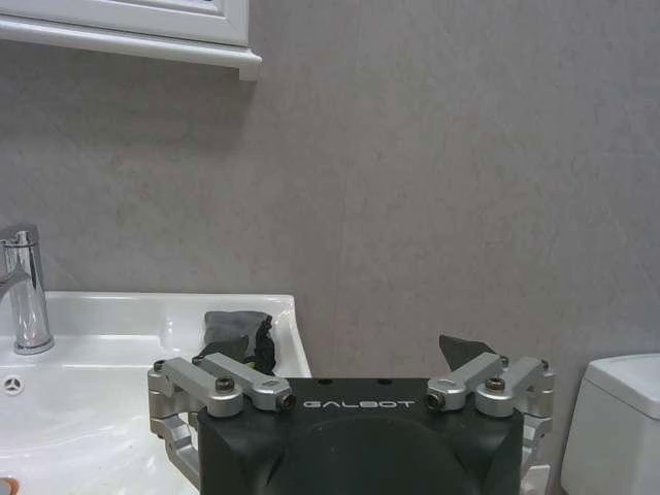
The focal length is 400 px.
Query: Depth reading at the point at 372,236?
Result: 75.5 centimetres
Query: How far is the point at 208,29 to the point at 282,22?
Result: 16.2 centimetres
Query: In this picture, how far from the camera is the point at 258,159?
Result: 68.3 centimetres
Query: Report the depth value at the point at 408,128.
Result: 72.0 centimetres
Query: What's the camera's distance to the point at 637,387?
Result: 78.8 centimetres
